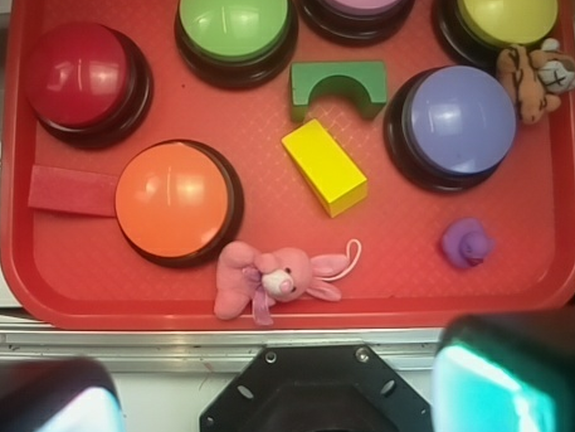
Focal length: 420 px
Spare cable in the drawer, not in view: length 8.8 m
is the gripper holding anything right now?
No, nothing
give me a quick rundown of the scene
A red tray holds several round, coloured push buttons with black bases, along with a few toy blocks. There's also a pink bunny plush, a small purple rubber duck and a brown striped plush in the tray. Parts of the gripper show along the bottom edge.
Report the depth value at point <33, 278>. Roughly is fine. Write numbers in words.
twenty-eight centimetres
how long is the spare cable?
8.8 m
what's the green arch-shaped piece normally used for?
Toy building
